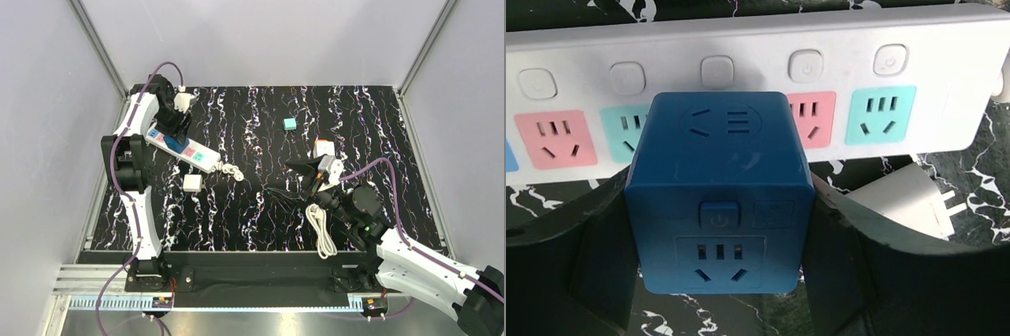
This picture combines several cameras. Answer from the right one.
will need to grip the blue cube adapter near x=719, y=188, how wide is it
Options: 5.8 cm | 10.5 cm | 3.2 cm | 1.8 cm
5.8 cm
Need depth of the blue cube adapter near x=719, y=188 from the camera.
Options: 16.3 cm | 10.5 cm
10.5 cm
